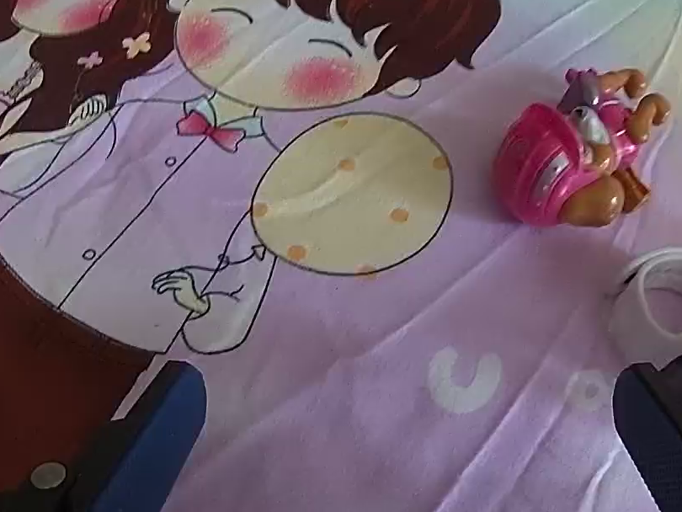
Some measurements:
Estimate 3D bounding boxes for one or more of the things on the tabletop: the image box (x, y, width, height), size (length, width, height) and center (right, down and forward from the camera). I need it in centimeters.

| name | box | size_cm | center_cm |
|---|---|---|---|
| pink toy figure | [493, 69, 177, 158] | [8.5, 4.6, 3.6] | [8.7, -3.6, 15.6] |

